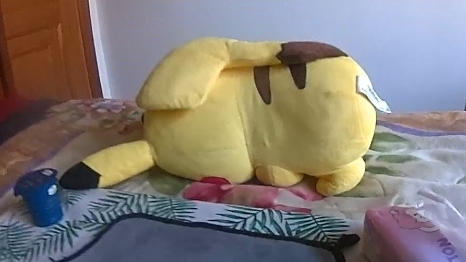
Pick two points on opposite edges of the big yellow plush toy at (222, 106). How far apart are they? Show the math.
True size: about 21.2 cm
Opposite edges: (220, 177), (224, 39)
Size in the image = sqrt((224 - 220)^2 + (177 - 39)^2) = 138 px
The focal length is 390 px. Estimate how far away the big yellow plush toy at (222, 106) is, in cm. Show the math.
Depth = focal length * true size / size in the image = 390 * 21.2 / 138 = 59.9 cm
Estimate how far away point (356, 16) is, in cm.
137.2
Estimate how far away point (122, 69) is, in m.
1.759
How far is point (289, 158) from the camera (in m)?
0.564
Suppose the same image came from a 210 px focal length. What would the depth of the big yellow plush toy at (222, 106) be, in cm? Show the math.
Depth = focal length * true size / size in the image = 210 * 21.2 / 138 = 32.3 cm
